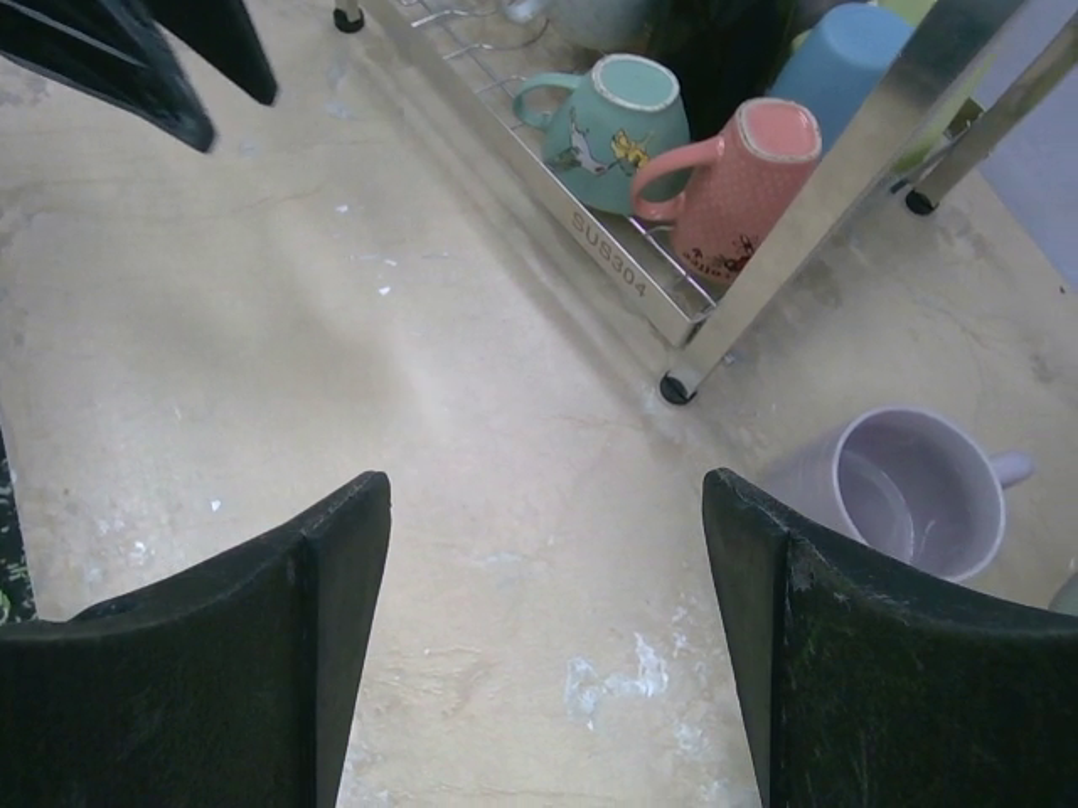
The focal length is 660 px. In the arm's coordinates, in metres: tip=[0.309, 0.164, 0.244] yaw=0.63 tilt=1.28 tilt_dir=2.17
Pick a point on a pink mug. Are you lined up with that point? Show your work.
Pink mug: at (750, 169)
Where the gripper would land, going straight down: (507, 602)
Gap right in the image: about 0.112 m
Gap up in the image: about 0.194 m
Image right, in the arm's axes = (cos(yaw), sin(yaw)) = (cos(0.63), sin(0.63)) = (0.808, 0.589)
Image up, in the arm's axes = (-sin(yaw), cos(yaw)) = (-0.589, 0.808)
Move = gap right * image right + gap up * image up = 0.112 * (0.808, 0.589) + 0.194 * (-0.589, 0.808) = (-0.024, 0.223) m
New position = tip + move = (0.309, 0.164) + (-0.024, 0.223) = (0.285, 0.387) m
Distance to move = sqrt((-0.024)^2 + 0.223^2) = 0.224 m
Lined up (within 0.02 m)? 0.224 >= 0.02, so no
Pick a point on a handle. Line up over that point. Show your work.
Handle: at (704, 152)
Where the gripper would land, going straight down: (507, 602)
Gap right in the image: about 0.094 m
Gap up in the image: about 0.211 m
Image right, in the arm's axes = (cos(yaw), sin(yaw)) = (cos(0.63), sin(0.63)) = (0.808, 0.589)
Image up, in the arm's axes = (-sin(yaw), cos(yaw)) = (-0.589, 0.808)
Move = gap right * image right + gap up * image up = 0.094 * (0.808, 0.589) + 0.211 * (-0.589, 0.808) = (-0.048, 0.226) m
New position = tip + move = (0.309, 0.164) + (-0.048, 0.226) = (0.261, 0.390) m
Distance to move = sqrt((-0.048)^2 + 0.226^2) = 0.231 m
Already lined up (within 0.02 m)? 0.231 >= 0.02, so no
